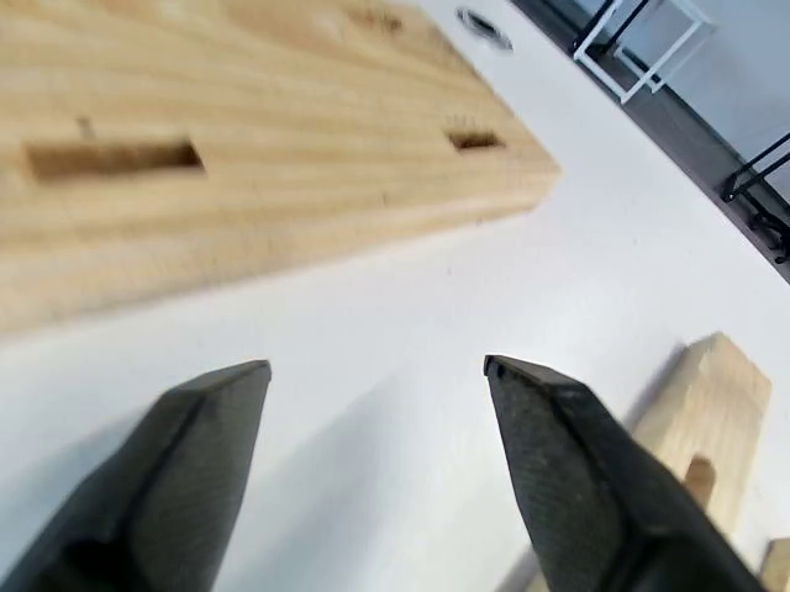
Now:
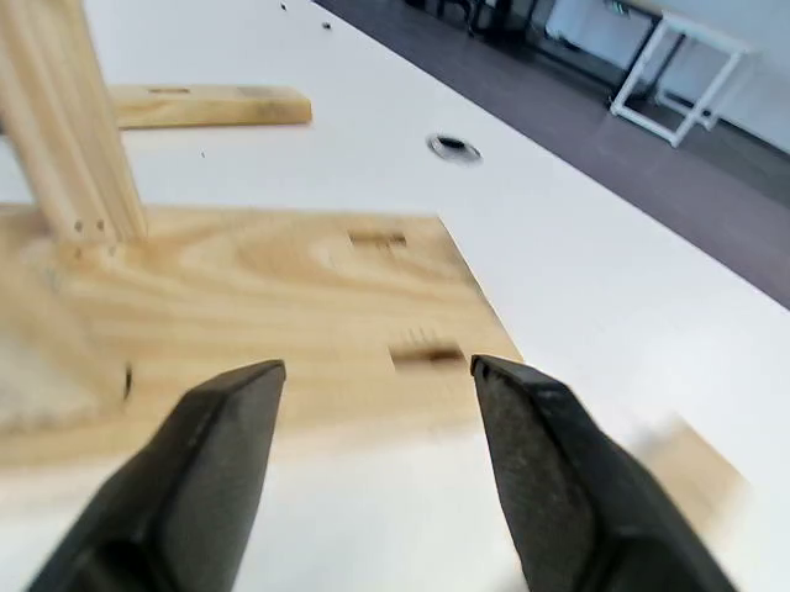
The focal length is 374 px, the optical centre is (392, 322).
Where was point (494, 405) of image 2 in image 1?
on the gripper
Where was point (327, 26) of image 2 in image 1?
out of view
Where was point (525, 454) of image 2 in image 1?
on the gripper
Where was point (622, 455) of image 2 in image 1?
on the gripper
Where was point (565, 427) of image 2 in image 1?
on the gripper
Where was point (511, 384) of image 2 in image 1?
on the gripper
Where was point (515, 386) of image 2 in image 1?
on the gripper
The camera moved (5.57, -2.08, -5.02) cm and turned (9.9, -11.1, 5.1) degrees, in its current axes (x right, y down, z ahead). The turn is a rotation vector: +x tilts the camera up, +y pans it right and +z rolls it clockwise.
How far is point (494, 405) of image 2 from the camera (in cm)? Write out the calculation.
In image 1: it moves with the camera, so can't triangulate
Depth ≈ 8.8 cm
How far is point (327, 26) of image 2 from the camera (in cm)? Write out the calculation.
In image 1: out of view, so can't triangulate
Depth ≈ 53.9 cm
